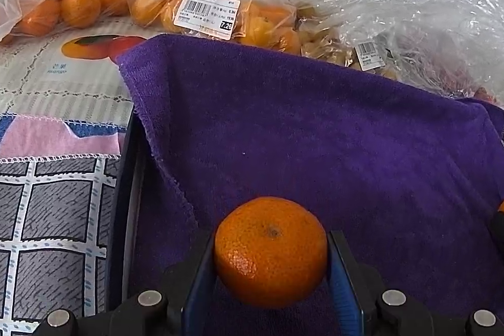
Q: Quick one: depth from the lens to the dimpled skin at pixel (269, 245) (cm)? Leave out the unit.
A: 10.0
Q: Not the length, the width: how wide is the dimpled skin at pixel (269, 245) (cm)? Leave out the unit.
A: 3.9
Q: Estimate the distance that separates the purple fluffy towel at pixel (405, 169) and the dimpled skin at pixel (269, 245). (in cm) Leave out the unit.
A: 16.5
